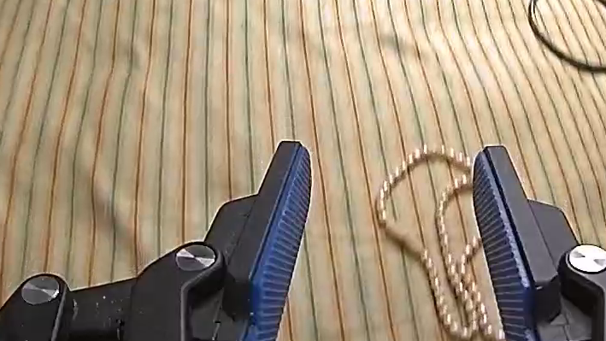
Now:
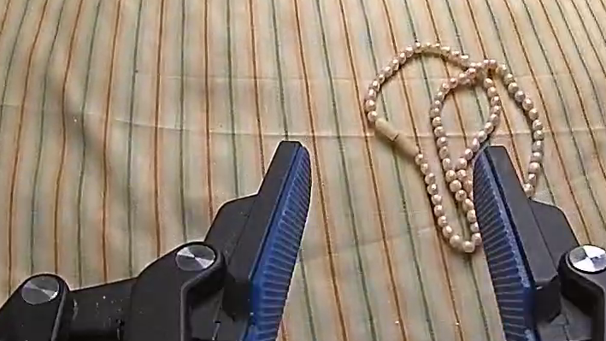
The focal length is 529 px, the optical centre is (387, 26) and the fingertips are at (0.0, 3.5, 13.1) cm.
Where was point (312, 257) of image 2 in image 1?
out of view
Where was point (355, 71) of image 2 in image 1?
[367, 174]
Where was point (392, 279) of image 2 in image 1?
out of view
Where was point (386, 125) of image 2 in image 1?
[395, 225]
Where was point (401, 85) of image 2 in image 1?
[409, 188]
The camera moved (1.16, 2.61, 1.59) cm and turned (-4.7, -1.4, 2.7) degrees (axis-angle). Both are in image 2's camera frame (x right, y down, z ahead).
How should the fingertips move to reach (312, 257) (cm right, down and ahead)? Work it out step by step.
Match in image 1: out of view, so can't triangulate
Depth ~ 15.7 cm
Right of the camera ~ -2.4 cm
Down from the camera ~ 7.4 cm
Offset = (right, down, depth) - fingertips = (-2.4, 7.4, 15.7) - (0.0, 3.5, 13.1) = (-2.4, 3.9, 2.6) cm
Between the fingers? no
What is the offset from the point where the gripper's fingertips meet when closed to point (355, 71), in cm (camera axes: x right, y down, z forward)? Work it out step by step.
Match in image 1: (367, 174)
Lens distortion: small
Corrected for the turn = (367, 174) rotated by (4.7, 1.4, -2.7) degrees = (386, 129)
Disparity in y = 129 - 71 = 58 px
Pixels from centre = 129 - 26 = 103 px
Depth = (focal length * move down - pixels from centre * move ahead) / disparity = (529 * 2.61 - 103 * 1.59) / 58 = (1380.69 - 163.77) / 58 = 1216.92 / 58 = 21.0 cm
Right of the camera = (x - centre x) * depth / focal length = (355 - 387) * 21.0 / 529 = -1.3 cm
Down from the camera = (y - centre y) * depth / focal length = (71 - 26) * 21.0 / 529 = 1.8 cm
Offset = (right, down, depth) - fingertips = (-1.3, 1.8, 21.0) - (0.0, 3.5, 13.1) = (-1.3, -1.7, 7.9) cm
Between the fingers? no
